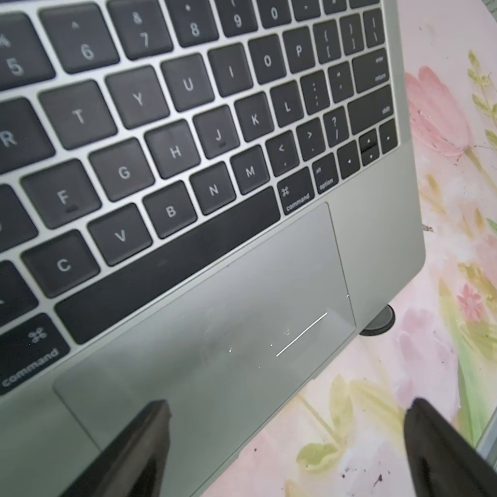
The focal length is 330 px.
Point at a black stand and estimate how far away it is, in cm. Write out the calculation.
Position in the image: (385, 318)
Edge pixels: (369, 336), (394, 311)
Apparent size = sqrt((394 - 369)^2 + (336 - 311)^2) = 35 px
Actual size: about 2.4 cm
Depth = focal length * actual size / apparent size = 330 * 2.4 / 35 = 22.6 cm
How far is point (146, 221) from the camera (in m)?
0.119
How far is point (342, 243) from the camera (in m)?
0.190
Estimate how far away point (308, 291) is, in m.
0.179
